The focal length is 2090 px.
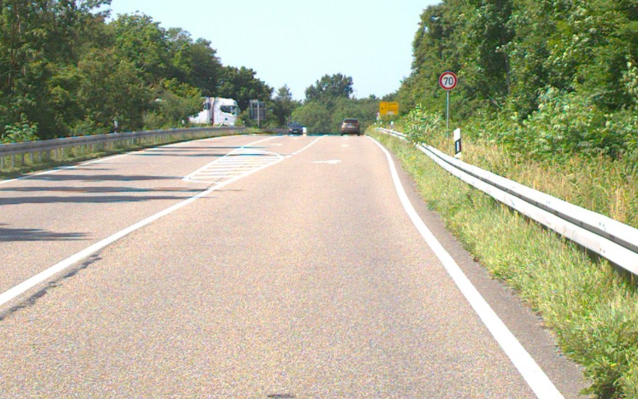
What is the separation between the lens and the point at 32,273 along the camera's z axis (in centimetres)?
1969

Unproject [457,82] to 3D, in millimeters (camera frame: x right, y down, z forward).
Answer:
(4450, -3750, 67157)

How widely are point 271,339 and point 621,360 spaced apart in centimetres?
369

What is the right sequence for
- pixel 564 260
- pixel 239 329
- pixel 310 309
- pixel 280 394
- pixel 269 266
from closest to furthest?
pixel 280 394 → pixel 239 329 → pixel 310 309 → pixel 564 260 → pixel 269 266

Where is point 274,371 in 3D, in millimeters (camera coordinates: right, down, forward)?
(-265, 1028, 12637)

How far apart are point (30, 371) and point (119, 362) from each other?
0.63 m

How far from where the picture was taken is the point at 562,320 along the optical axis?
1516cm

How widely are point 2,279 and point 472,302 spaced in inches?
177

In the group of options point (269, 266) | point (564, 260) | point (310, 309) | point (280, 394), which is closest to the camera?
point (280, 394)

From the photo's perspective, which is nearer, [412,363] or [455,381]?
[455,381]

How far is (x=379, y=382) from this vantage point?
39.7 feet

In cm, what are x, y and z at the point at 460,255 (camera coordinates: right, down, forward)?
(152, 59, 2237)

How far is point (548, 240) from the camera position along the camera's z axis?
20.5m

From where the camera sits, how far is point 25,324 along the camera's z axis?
1514 centimetres

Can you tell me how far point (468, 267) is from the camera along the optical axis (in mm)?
20889

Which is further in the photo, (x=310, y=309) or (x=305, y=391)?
(x=310, y=309)

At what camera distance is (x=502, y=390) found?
11.8m

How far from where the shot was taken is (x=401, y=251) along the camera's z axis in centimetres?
2300

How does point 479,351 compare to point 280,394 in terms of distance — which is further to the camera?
point 479,351

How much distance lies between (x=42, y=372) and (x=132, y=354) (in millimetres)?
1102

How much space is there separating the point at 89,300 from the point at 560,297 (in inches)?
150

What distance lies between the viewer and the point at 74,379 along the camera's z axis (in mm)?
12145

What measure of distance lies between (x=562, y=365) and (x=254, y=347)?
2103 millimetres
